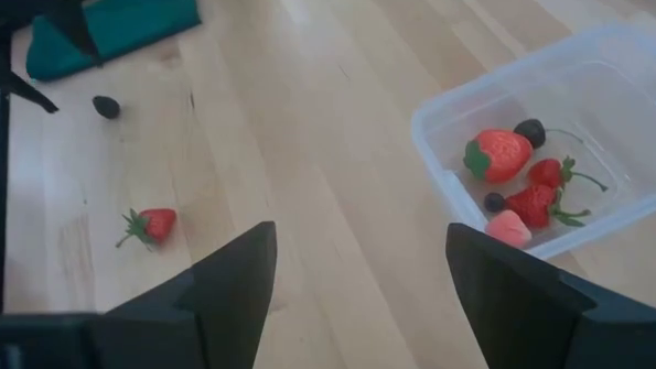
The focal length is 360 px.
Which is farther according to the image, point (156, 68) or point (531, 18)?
point (156, 68)

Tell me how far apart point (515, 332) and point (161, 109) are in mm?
430

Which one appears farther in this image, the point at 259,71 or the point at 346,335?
the point at 259,71

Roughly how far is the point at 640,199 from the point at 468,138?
139mm

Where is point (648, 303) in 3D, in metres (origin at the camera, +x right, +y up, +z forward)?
(0.225, -0.083, 0.243)

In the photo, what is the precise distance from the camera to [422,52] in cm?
37.7

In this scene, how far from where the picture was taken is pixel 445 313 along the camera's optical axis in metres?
0.268

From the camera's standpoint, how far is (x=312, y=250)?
1.012 ft

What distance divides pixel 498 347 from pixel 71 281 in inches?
15.31

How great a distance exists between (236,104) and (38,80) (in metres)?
0.298

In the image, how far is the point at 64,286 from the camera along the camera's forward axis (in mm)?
339

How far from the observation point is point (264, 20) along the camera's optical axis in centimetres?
44.7

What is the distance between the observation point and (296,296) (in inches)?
11.60

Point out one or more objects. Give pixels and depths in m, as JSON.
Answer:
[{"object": "tub", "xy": [600, 128], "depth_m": 0.296}]

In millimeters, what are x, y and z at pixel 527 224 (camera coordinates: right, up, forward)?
(157, -31, 275)

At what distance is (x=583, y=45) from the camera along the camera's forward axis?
248 mm

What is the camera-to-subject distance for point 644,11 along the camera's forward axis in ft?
1.132

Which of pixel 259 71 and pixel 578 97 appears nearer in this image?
pixel 578 97
